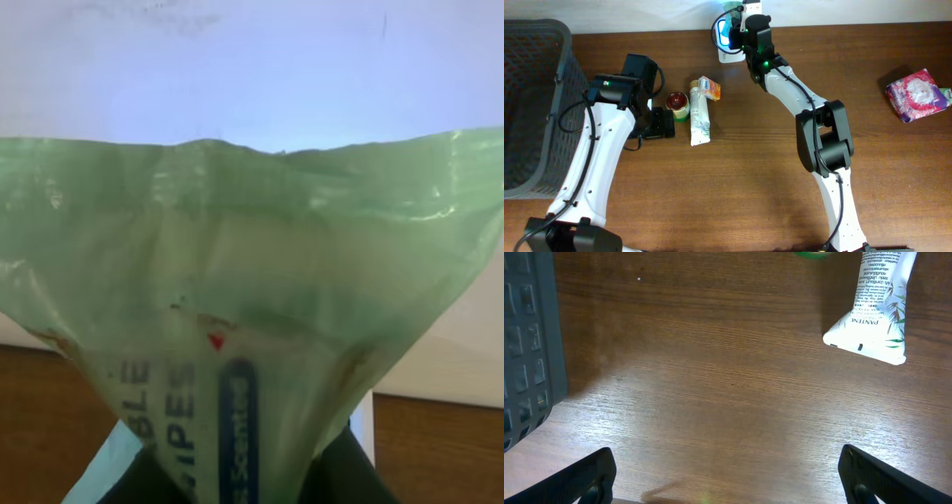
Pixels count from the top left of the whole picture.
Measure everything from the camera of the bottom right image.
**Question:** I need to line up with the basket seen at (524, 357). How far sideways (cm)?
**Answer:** It comes to 19.8 centimetres left.

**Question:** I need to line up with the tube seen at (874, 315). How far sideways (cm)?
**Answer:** It comes to 12.6 centimetres right.

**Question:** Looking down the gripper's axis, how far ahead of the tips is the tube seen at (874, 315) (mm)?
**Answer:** 128 millimetres ahead.

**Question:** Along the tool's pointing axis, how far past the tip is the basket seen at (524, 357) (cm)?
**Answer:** It's 13.4 centimetres.

